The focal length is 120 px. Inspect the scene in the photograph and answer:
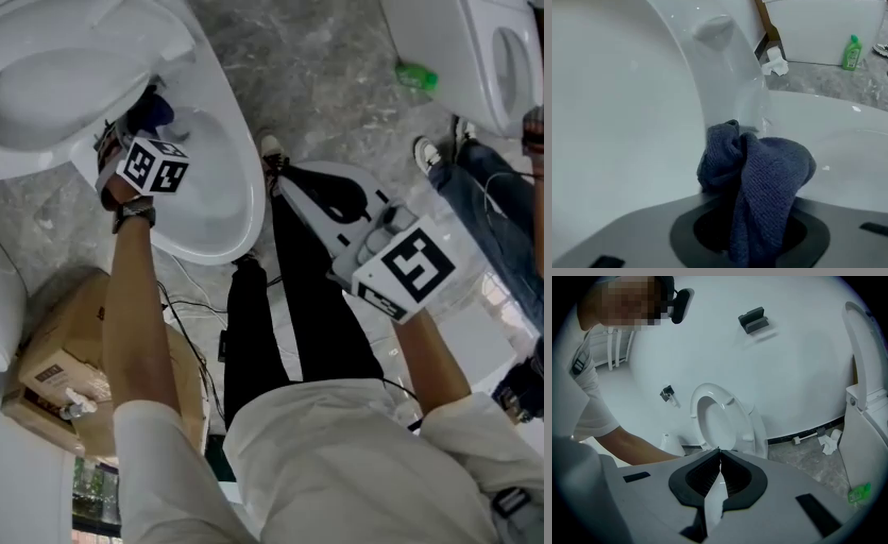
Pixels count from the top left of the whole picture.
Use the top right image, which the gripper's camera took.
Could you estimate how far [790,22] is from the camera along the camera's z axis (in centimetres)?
44.7

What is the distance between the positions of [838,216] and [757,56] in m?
1.06

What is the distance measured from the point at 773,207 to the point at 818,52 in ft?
2.87

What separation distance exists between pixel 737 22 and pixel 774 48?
302 mm

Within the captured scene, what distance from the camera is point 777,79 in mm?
687

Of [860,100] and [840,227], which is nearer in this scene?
[840,227]

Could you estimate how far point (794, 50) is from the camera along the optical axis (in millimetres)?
597

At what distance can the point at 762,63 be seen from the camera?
31.87 inches

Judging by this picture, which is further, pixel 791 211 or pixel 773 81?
pixel 773 81

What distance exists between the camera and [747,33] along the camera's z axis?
0.70 meters

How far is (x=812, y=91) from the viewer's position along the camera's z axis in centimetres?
52.5

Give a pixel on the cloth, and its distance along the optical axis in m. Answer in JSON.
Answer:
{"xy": [759, 177], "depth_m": 0.075}

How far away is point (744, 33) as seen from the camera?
0.68 meters

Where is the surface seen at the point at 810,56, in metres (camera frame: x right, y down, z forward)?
(0.544, -0.493, 0.557)

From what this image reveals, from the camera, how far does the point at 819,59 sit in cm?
52.9

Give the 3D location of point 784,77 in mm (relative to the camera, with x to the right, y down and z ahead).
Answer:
(395, -365, 663)

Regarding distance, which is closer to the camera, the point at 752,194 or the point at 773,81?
the point at 752,194
